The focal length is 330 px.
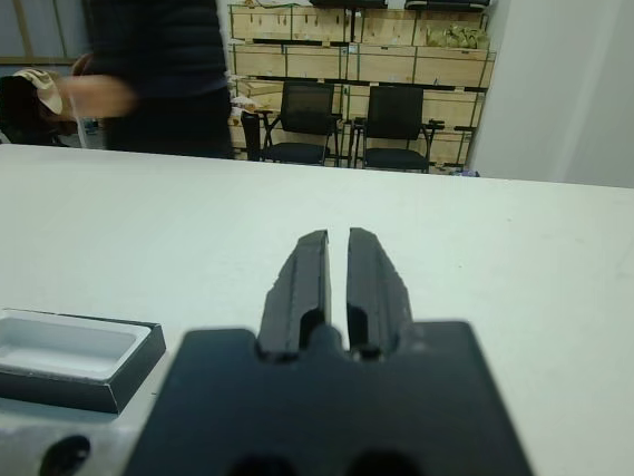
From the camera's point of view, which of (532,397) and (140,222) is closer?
(532,397)

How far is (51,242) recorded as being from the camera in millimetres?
351

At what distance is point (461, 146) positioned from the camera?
2548 millimetres

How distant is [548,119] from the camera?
7.051 ft

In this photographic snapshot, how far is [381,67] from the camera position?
8.087 ft

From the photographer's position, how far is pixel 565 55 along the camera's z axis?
6.487 feet

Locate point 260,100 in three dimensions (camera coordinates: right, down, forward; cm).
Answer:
(-45.4, -110.3, 274.1)

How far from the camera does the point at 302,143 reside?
8.357 feet

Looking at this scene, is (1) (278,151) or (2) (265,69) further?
(2) (265,69)

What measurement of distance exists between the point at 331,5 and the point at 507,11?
117.7 centimetres

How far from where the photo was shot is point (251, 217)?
1.388ft

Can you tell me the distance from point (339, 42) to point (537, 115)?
149.5 centimetres

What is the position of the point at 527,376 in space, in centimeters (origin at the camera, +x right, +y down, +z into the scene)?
(13.4, 8.8, 19.9)

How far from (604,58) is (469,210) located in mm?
2326

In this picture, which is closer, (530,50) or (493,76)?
(530,50)

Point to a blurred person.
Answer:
[158,54]

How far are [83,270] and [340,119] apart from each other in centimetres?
254.8

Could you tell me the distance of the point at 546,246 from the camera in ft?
1.212
